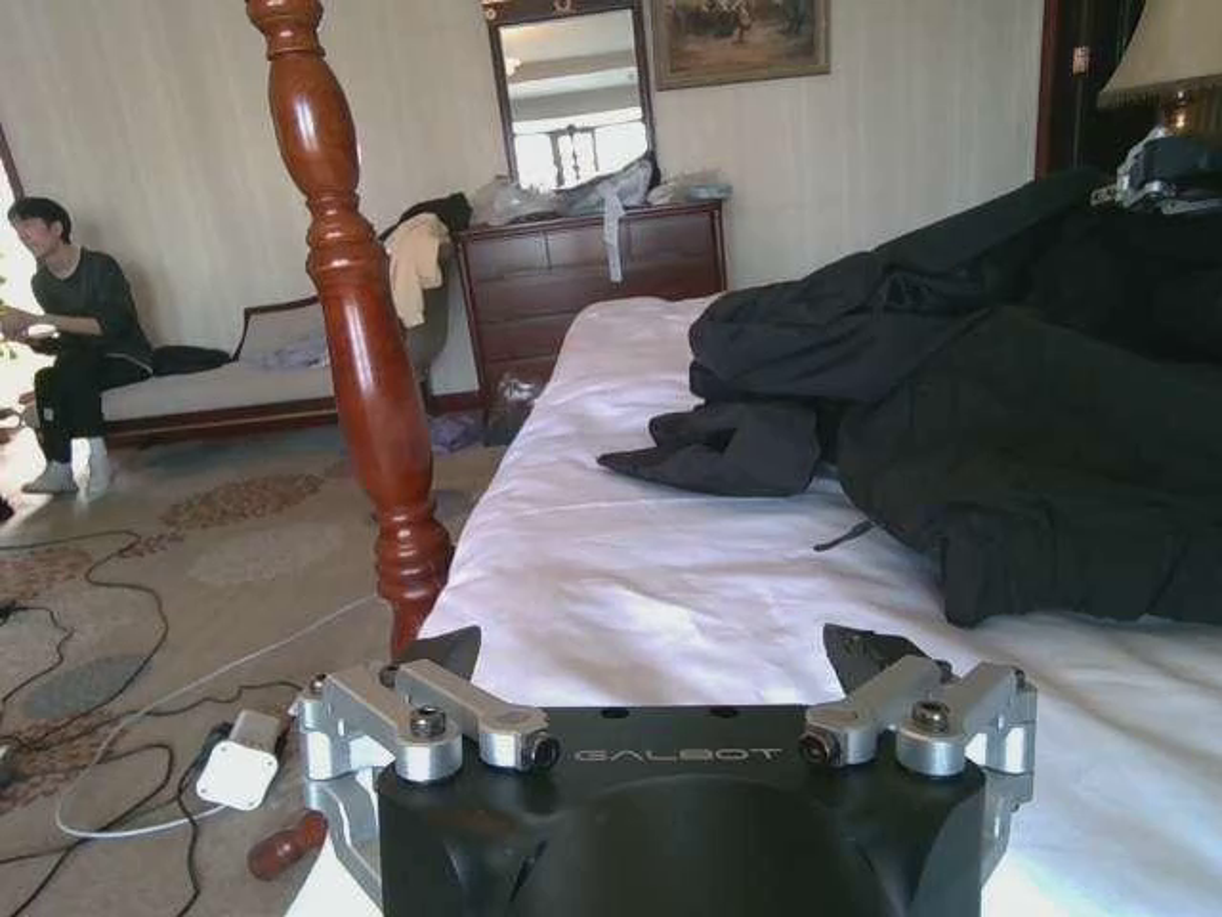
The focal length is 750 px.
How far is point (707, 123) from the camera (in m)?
3.58
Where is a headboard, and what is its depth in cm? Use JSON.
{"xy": [379, 405], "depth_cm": 83.7}
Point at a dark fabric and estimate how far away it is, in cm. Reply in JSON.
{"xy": [69, 386], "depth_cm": 314.9}
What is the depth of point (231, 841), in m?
1.16
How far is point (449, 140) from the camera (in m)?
3.60
